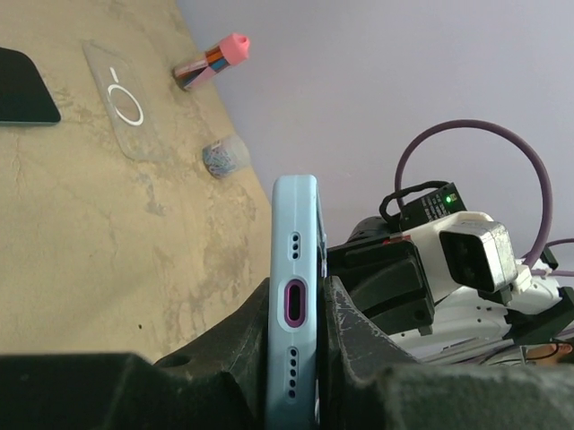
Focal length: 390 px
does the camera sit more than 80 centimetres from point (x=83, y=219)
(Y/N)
N
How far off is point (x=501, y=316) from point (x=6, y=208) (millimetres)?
543 millimetres
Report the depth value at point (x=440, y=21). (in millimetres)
674 millimetres
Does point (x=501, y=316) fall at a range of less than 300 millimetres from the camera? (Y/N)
N
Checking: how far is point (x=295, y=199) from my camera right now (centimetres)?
10.1 centimetres
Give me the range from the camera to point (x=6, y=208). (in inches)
12.4 inches
